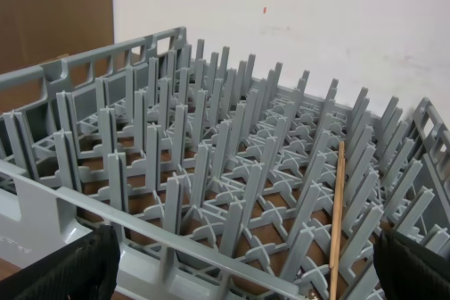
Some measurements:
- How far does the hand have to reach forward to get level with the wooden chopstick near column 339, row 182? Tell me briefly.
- Approx. 24.0 cm.
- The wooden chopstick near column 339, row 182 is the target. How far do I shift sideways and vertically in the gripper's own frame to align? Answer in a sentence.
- It's 11.8 cm right and 14.1 cm down.
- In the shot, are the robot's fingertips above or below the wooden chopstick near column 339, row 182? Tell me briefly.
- The robot's fingertips appear below the wooden chopstick near column 339, row 182 in the shot.
